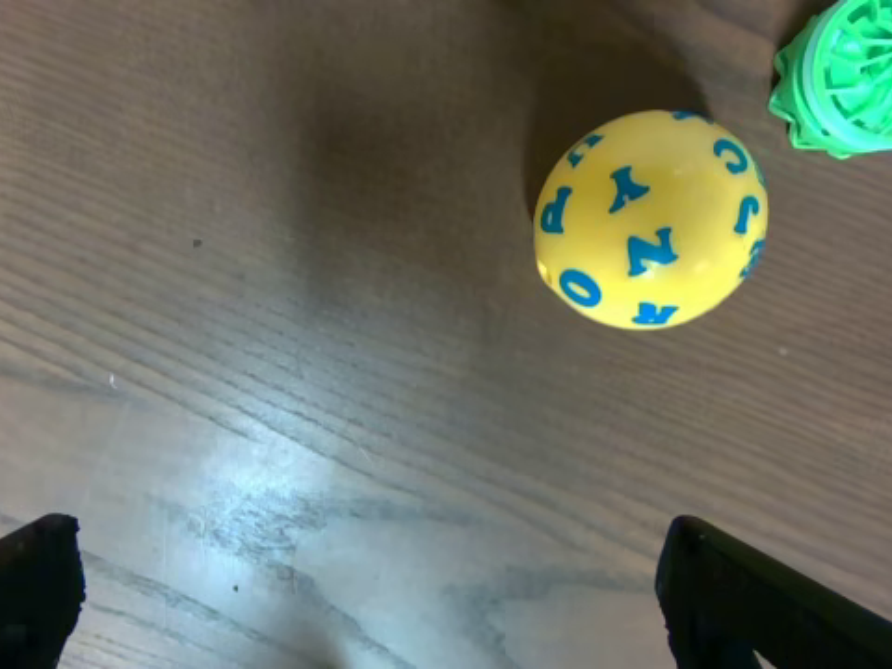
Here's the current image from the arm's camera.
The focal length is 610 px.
<question>For a robot that picked up the round green spoked toy, which way would it carry it to reach the yellow ball, left or right in the frame?</question>
<answer>left</answer>
<question>Moving 20 cm along the pointing direction, do the gripper's fingertips overshoot the round green spoked toy? Reply YES or NO.</question>
<answer>YES</answer>
<question>Tell me whether the yellow ball needs to go down or up in the image to reach the round green spoked toy.</question>
<answer>up</answer>
